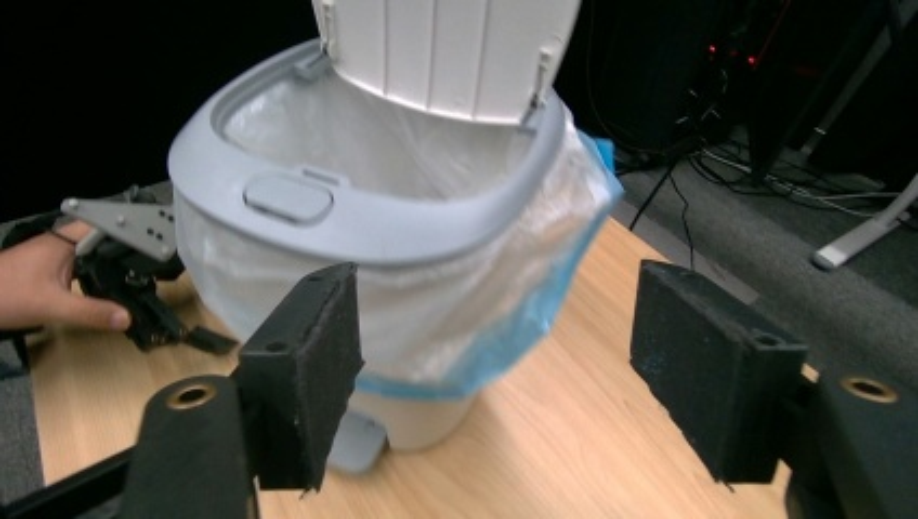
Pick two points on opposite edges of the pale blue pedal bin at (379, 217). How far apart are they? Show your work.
True size ≈ 23.7 cm
Edge pixels: (283, 53), (548, 329)
Apparent size = √((548 - 283)² + (329 - 53)²) = 383 px
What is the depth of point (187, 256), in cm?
26.0
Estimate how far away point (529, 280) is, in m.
0.249
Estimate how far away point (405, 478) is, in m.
0.364
